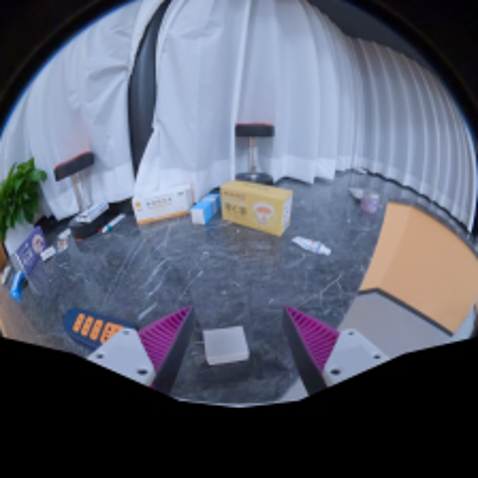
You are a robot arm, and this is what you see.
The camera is 9.7 inches above the table.
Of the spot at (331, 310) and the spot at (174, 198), the spot at (174, 198) is higher.
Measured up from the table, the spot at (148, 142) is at 9.2 inches.
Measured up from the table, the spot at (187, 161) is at 6.1 inches.
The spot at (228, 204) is 2.1 inches above the table.
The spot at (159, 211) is 1.0 inches above the table.
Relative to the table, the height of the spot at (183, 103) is 13.3 inches.
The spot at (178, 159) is 6.4 inches above the table.
